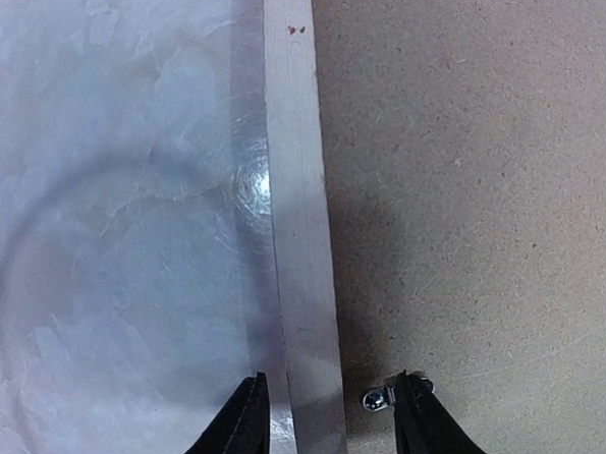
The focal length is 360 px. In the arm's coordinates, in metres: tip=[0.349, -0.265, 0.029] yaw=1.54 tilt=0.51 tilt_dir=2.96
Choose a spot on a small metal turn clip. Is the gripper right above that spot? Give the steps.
Small metal turn clip: pixel (376, 399)
Going straight down, the gripper lands at: (329, 383)
Offset right in the picture ≈ 0.016 m
Offset up in the picture ≈ -0.010 m
Picture right, in the arm's axes = (cos(yaw), sin(yaw)) = (cos(1.54), sin(1.54)) = (0.031, 1.000)
Picture up, in the arm's axes = (-sin(yaw), cos(yaw)) = (-1.000, 0.031)
Move = offset right · picture right + offset up · picture up = 0.016 · (0.031, 1.000) + (-0.010) · (-1.000, 0.031) = (0.010, 0.016) m
Goal = tip + move = (0.349, -0.265) + (0.010, 0.016) = (0.359, -0.249) m
Distance to move = √(0.010² + 0.016²) = 0.019 m
Lined up (within 0.02 m)? 0.019 < 0.02, so yes
